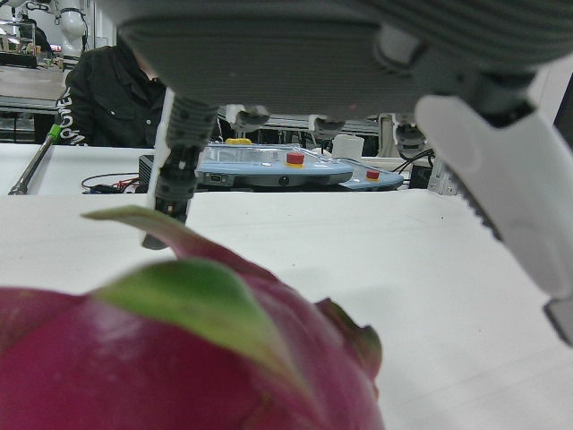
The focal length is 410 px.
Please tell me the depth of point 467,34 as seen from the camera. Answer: roughly 0.064 m
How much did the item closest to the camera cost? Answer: The photo doesn't show a price, so I can't tell what it cost.
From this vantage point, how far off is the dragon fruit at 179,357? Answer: roughly 0.099 m
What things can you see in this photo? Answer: I can see a dragon fruit, gripper fingers, a white table, light blue devices with red buttons, a green and black stick, and a person in dark clothing.
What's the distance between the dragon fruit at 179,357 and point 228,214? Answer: roughly 0.365 m
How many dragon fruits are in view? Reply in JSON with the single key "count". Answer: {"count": 1}
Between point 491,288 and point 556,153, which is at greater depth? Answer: point 491,288
